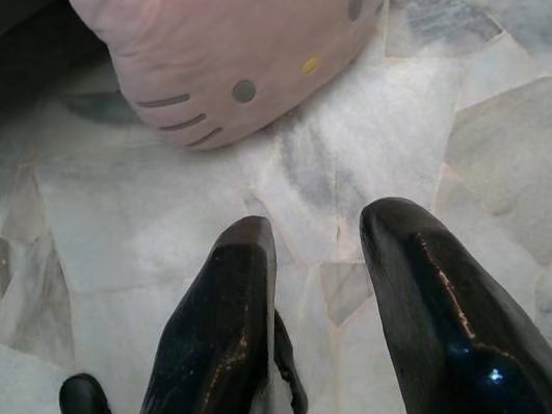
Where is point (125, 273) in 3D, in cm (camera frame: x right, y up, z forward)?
(-24.6, -10.7, 67.7)

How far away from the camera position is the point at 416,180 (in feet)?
2.21

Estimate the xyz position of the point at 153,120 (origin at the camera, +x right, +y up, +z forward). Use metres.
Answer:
(-0.166, 0.117, 0.564)

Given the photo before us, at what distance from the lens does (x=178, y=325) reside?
6.4 cm

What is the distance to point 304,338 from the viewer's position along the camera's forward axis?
2.107 feet

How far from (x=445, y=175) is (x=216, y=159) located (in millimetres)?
368

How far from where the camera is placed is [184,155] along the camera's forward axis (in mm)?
697

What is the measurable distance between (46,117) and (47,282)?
0.31 m

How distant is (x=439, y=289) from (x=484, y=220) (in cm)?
67.1

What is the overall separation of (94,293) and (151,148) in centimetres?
25.8

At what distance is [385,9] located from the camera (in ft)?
2.36

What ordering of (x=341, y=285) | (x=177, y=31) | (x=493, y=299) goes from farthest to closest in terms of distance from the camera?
(x=341, y=285)
(x=177, y=31)
(x=493, y=299)

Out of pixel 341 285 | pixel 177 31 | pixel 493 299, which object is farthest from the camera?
pixel 341 285

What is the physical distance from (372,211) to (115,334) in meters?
0.67

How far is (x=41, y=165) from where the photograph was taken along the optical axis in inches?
29.11

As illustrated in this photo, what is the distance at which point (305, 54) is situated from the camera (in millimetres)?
559

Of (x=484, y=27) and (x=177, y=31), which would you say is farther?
(x=484, y=27)

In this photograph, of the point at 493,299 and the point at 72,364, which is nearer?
the point at 493,299

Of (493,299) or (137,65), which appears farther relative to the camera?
(137,65)

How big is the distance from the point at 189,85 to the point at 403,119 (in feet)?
1.18

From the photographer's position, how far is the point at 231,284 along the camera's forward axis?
66mm

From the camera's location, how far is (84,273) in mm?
683

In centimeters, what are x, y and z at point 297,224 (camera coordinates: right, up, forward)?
(3.3, -2.7, 66.9)
